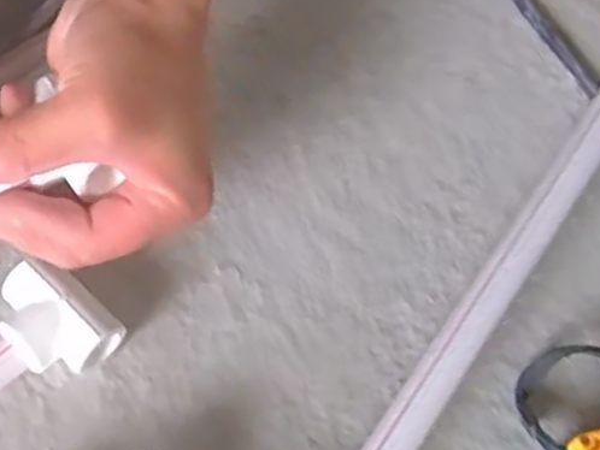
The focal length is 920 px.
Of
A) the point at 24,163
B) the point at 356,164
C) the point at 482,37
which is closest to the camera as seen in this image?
the point at 24,163

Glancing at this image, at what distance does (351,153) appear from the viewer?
0.498 meters

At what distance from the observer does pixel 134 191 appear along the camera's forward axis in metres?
0.363

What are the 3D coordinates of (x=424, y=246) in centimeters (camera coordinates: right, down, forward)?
(6.2, 1.1, 47.6)

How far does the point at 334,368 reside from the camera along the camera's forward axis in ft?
1.418

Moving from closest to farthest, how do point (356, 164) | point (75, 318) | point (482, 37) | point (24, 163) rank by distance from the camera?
point (24, 163), point (75, 318), point (356, 164), point (482, 37)

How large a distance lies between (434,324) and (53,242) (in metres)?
0.189

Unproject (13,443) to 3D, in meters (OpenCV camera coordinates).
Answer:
(-0.126, 0.096, 0.387)

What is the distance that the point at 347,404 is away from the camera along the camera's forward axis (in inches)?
16.69

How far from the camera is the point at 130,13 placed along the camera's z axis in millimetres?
353

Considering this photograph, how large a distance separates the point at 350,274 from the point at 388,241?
2.9cm

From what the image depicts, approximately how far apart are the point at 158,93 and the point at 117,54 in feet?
0.069

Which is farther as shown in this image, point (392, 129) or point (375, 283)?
point (392, 129)

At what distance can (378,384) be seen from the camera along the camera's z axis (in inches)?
16.96

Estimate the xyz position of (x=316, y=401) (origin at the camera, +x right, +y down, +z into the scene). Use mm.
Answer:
(7, 81, 422)

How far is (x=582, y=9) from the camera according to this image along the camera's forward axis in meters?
0.573

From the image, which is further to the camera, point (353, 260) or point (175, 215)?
point (353, 260)

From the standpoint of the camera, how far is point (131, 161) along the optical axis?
351 millimetres

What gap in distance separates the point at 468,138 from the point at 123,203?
22.1cm

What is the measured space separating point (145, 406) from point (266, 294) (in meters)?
0.083

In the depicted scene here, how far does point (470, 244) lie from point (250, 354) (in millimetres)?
129

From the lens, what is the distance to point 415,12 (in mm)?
559

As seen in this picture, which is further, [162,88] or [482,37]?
[482,37]
